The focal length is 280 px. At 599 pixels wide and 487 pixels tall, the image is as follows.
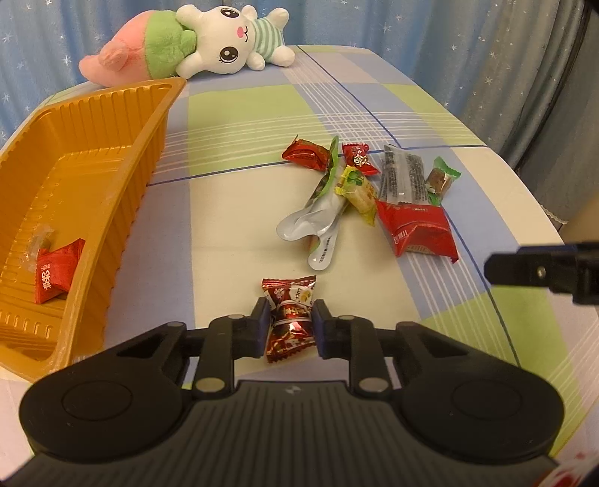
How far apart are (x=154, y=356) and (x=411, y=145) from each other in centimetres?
30.7

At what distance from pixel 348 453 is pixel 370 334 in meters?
0.053

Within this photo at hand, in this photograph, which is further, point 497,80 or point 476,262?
point 497,80

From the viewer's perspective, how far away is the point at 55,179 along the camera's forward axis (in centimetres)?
22.7

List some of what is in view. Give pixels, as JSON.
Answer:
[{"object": "tray", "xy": [123, 157]}]

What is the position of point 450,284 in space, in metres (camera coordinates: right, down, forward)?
(0.119, 0.035, 0.184)

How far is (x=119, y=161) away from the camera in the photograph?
243 millimetres

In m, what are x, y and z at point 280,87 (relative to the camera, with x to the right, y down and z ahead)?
(-0.016, -0.207, 0.347)

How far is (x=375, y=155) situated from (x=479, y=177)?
13.0 cm

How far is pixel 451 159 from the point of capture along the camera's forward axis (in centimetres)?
27.5

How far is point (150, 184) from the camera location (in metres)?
0.230

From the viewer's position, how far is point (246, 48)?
1.152 feet

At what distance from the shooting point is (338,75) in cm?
39.0

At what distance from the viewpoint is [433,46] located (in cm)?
59.1

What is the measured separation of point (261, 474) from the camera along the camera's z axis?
0.117 ft

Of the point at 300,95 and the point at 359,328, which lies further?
the point at 300,95

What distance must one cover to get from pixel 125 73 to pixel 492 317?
0.520m

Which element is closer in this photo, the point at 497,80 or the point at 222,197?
the point at 222,197
